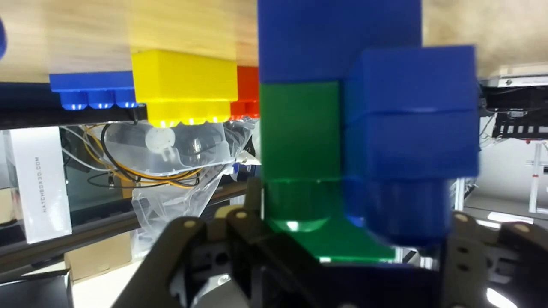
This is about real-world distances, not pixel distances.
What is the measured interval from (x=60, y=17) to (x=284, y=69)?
4.64 inches

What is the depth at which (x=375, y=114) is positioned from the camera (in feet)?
0.31

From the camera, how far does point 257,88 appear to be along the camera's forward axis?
370 mm

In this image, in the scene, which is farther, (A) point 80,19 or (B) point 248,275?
(A) point 80,19

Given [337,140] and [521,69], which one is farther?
[521,69]

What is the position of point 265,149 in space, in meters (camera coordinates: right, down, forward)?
(-0.004, -0.003, 0.134)

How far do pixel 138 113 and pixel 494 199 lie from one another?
4.74 meters

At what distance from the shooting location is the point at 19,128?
533mm

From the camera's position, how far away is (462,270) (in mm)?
85

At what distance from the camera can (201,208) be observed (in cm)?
101.3

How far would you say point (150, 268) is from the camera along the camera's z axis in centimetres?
9.1

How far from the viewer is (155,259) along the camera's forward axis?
0.311ft

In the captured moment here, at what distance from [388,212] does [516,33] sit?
9.31 inches

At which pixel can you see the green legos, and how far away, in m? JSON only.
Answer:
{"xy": [302, 133], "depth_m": 0.130}

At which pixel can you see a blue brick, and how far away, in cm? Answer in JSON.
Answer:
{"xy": [421, 108], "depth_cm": 9.2}

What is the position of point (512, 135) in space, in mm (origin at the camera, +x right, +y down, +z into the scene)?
(1067, -89, 1409)

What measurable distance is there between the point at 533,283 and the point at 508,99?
0.74 metres

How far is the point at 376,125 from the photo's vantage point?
0.10m

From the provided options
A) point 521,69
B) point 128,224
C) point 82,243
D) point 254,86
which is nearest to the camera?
point 254,86
